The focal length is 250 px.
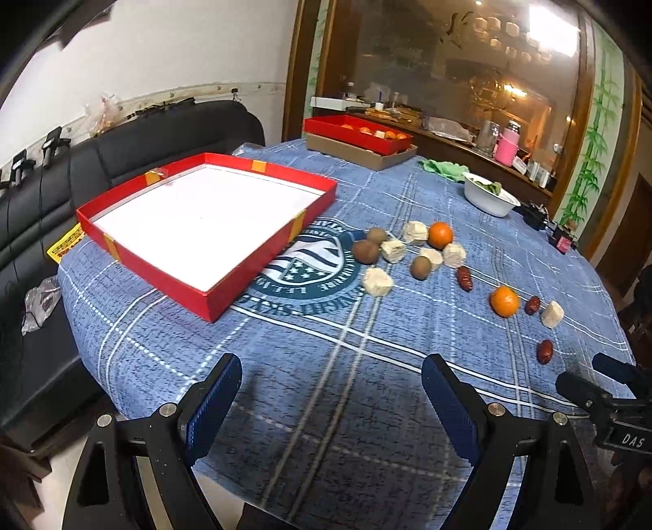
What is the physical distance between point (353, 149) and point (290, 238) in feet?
1.221

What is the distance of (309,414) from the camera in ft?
0.418

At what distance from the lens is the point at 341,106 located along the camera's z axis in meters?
0.938

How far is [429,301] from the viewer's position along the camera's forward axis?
218 mm

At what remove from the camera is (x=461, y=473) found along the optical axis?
10.1 centimetres

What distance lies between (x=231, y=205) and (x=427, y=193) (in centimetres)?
35.7

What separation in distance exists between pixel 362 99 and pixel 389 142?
0.922 m

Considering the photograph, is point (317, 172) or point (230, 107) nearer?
point (317, 172)

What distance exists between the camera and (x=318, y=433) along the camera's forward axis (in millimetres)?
119

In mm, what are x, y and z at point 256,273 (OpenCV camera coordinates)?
(-60, -13, 203)

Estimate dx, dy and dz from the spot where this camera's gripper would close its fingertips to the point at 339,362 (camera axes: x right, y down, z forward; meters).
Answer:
(0.008, 0.013, 0.028)

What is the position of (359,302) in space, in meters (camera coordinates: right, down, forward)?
(0.026, 0.011, 0.207)

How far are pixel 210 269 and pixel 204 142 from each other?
3.804 feet

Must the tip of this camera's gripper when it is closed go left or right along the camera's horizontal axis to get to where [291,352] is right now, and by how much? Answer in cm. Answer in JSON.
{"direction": "left", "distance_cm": 2.3}

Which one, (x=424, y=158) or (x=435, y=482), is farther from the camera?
(x=424, y=158)

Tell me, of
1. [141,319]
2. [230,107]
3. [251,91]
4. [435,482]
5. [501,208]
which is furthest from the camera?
[251,91]

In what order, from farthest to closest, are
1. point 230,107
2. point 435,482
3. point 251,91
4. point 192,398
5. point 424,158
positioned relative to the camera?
point 251,91 → point 230,107 → point 424,158 → point 435,482 → point 192,398

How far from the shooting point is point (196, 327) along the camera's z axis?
159 millimetres

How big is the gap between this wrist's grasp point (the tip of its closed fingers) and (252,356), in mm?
53

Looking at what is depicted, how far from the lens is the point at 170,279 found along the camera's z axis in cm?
15.4

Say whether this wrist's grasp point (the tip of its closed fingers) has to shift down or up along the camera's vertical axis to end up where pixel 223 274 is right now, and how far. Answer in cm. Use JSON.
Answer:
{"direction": "up", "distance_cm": 4.7}

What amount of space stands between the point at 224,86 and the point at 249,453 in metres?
1.669

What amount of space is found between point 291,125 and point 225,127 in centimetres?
45.4

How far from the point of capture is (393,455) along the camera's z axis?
0.111 metres

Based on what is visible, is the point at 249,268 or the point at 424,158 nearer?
the point at 249,268

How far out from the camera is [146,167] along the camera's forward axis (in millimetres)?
790

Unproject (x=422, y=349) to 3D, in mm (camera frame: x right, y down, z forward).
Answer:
(71, 45, 176)
